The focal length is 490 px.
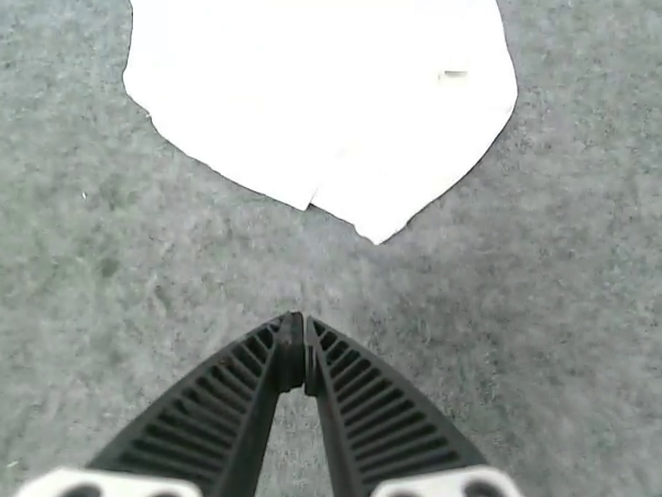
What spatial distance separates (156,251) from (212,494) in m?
0.175

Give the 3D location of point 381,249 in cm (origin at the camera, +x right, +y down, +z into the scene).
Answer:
(2.4, 0.0, 23.6)

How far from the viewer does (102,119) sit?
26.4 cm

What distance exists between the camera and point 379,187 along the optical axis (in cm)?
24.9

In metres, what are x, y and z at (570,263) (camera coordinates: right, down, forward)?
(0.114, 0.007, 0.235)

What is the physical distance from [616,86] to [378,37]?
0.448 ft

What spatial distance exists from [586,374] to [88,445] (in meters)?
0.210

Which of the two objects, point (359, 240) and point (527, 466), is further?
point (359, 240)

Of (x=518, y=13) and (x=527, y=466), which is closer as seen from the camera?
(x=527, y=466)

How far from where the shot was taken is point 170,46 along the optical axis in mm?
284

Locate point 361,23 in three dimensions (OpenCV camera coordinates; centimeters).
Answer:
(1.8, -13.3, 29.3)

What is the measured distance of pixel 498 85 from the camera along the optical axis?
0.275 meters

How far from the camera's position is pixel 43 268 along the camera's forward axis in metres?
0.230

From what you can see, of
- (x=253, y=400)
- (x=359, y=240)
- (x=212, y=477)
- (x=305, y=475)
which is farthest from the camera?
(x=359, y=240)

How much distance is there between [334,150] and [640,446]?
19.1 cm

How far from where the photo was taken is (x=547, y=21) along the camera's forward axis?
0.295 meters

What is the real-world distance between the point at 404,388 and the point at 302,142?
18.1 cm

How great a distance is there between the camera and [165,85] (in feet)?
0.895

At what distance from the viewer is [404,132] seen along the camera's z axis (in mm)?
262

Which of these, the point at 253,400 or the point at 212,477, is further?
the point at 253,400

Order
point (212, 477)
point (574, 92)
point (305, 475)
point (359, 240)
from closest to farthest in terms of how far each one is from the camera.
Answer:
point (212, 477) < point (305, 475) < point (359, 240) < point (574, 92)

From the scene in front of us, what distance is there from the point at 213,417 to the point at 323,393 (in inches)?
1.00

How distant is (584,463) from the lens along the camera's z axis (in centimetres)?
20.1
